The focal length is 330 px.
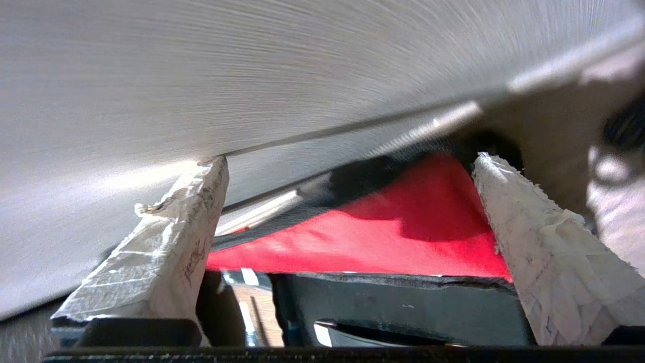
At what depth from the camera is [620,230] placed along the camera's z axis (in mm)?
331

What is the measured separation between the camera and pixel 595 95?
0.971 feet

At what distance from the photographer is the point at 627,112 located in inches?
11.75

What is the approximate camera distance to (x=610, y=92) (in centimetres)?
29.2

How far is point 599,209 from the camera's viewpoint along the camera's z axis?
13.28 inches

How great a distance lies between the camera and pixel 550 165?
0.341m
